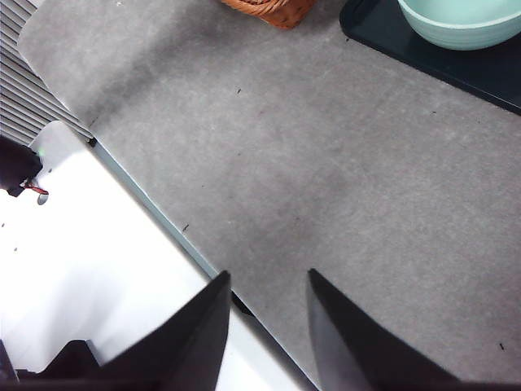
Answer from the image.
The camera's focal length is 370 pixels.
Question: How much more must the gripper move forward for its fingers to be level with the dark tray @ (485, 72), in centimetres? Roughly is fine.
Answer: 21 centimetres

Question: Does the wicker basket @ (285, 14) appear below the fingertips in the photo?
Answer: No

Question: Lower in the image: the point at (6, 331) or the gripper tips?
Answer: The point at (6, 331)

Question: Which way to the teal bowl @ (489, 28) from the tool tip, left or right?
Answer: Right

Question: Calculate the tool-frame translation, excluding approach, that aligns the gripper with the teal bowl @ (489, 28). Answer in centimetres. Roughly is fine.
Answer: Right: 15 centimetres, up: 9 centimetres

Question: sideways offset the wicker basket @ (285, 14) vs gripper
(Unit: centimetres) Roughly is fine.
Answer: Right: 2 centimetres

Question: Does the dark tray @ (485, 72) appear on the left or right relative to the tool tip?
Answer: Right

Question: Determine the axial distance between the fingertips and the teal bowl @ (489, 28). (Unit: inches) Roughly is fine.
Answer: 7 inches

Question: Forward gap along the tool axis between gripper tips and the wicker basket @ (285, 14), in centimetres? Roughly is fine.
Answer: 31 centimetres

